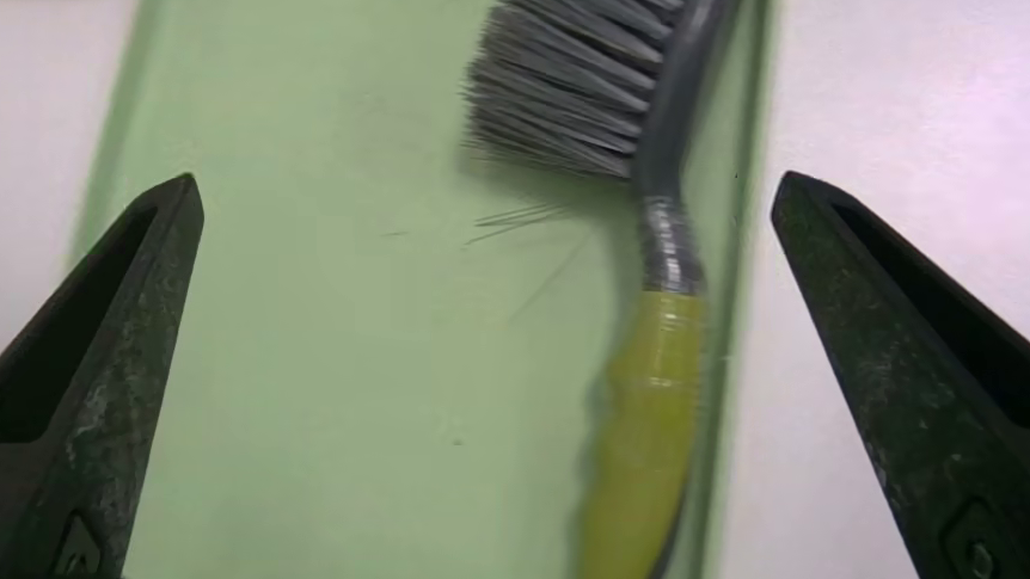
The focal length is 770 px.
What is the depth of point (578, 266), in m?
0.27
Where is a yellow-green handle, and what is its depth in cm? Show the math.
Location: (630, 510)
Endpoints: (595, 458), (686, 474)
Span in the image = sqrt((686 - 595)**2 + (474 - 458)**2) = 92 px
Physical span ~ 2.7 cm
Depth = focal length * physical span / span in the image = 770 * 2.7 / 92 = 22.6 cm
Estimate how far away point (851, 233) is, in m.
0.10
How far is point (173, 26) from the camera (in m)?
0.35
